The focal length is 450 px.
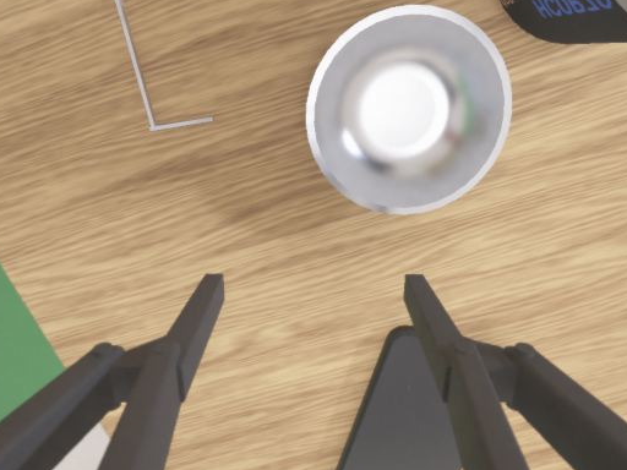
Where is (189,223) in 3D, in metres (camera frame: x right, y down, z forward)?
(-0.060, -0.006, 0.219)

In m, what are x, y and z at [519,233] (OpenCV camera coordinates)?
(0.101, -0.001, 0.222)

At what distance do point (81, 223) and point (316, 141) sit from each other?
0.406 feet

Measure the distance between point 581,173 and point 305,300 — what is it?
0.146 m

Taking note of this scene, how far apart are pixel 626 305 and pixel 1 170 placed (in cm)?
31.6

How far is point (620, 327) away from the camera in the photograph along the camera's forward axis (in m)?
0.243

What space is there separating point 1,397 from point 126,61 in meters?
0.549

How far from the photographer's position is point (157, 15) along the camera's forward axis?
0.184 m

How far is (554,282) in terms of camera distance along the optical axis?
0.232 m

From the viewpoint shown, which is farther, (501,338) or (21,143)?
(501,338)

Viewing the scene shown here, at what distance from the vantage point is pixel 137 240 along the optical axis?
0.222 meters

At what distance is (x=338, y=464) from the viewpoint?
0.274 meters

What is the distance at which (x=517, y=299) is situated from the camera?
0.236 metres

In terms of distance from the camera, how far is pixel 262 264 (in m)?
0.227

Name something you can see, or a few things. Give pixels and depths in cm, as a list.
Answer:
- bowl (409, 109): 19.5 cm
- hex key (134, 52): 18.7 cm
- phone (399, 432): 25.8 cm

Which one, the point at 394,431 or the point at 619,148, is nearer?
the point at 619,148

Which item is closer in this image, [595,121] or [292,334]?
[595,121]

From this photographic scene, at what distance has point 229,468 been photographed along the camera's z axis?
0.279 meters
